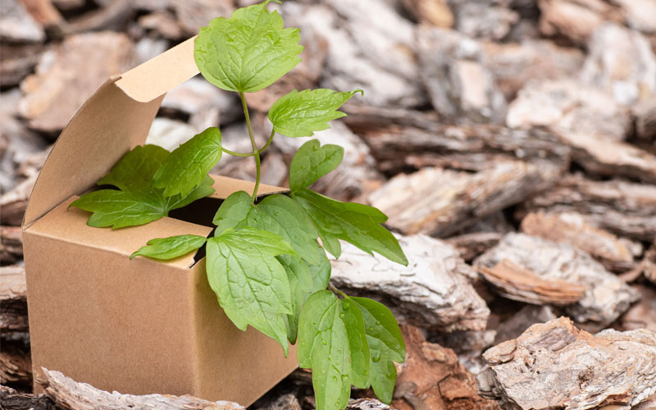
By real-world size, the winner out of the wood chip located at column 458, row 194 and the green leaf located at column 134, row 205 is the wood chip.
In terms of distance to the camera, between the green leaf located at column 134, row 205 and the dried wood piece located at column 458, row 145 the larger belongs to the dried wood piece.
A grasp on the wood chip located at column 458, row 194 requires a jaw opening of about 3 cm.
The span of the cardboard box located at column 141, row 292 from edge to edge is 11 cm.
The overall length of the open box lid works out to 10 cm.
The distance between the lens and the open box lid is 38 cm.
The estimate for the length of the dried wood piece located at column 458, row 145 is 13 cm.
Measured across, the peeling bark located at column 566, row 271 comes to 3 cm.
